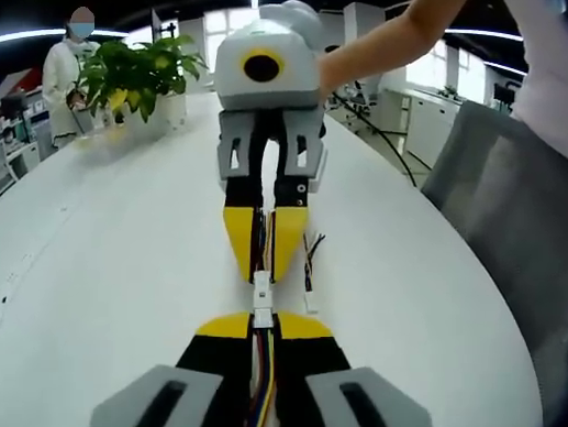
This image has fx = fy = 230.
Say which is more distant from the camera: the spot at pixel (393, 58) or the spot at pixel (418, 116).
the spot at pixel (418, 116)

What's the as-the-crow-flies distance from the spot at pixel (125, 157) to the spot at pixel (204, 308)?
Best guess: 473 mm.

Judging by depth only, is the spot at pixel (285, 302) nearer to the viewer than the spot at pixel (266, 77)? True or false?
False.

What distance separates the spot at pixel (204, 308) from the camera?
About 165 mm.

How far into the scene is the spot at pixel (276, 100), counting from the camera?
That's 155 mm.

